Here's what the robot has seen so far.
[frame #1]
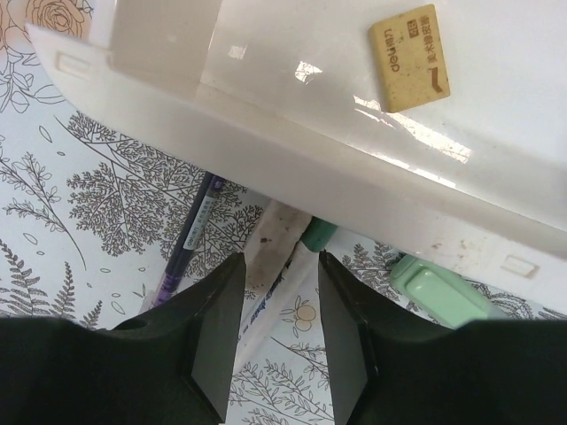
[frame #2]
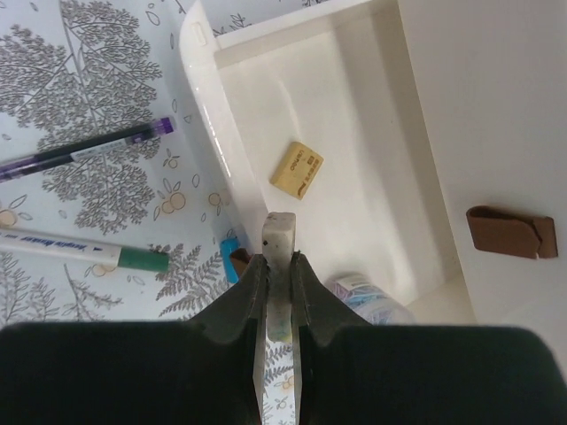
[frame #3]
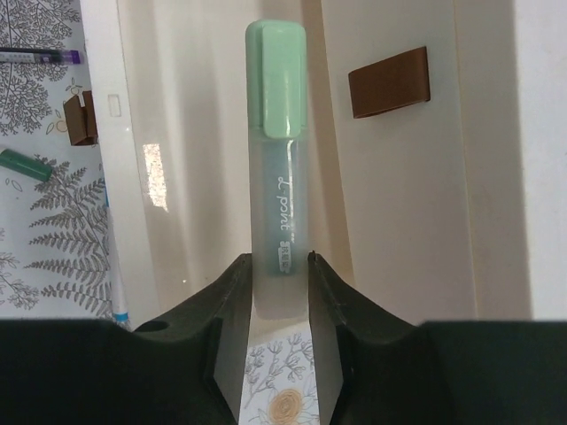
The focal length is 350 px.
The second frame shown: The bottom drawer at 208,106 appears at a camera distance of 149 mm.
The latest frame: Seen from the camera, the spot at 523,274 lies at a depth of 113 mm.
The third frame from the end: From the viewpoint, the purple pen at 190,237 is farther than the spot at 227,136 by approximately 84 mm.
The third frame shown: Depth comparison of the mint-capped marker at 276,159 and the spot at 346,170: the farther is the spot at 346,170.
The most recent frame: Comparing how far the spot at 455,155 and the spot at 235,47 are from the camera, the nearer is the spot at 455,155.
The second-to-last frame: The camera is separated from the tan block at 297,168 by 225 mm.
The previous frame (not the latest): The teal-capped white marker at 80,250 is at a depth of 207 mm.
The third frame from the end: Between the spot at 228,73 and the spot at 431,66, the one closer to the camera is the spot at 431,66.
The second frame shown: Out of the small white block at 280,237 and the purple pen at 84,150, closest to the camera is the small white block.
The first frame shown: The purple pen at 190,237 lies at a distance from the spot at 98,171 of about 57 mm.
